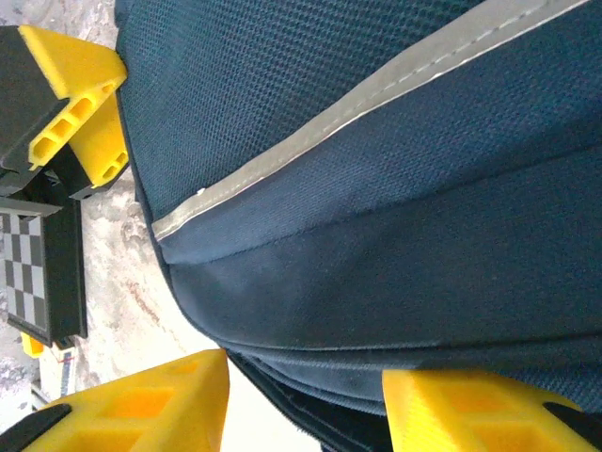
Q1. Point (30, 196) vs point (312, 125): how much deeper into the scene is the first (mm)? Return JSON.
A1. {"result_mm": 86}

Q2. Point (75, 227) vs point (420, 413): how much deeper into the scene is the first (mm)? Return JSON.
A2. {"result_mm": 401}

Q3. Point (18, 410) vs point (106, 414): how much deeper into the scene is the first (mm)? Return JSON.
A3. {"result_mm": 554}

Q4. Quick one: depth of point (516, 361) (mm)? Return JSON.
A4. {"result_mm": 72}

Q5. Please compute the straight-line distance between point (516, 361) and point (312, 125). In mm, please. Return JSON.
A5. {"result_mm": 75}

